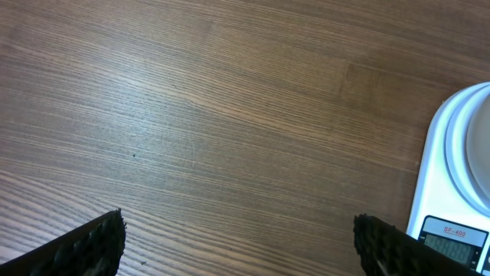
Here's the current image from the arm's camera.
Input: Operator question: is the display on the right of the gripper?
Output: Yes.
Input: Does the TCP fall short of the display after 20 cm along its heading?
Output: No.
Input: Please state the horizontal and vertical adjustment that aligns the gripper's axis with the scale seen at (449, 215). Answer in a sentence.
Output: Move 20.7 cm right and 10.6 cm down.
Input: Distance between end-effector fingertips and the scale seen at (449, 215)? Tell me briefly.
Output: 26.2 cm from the fingertips.
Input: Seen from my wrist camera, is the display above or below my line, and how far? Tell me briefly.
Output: 13.9 cm down.
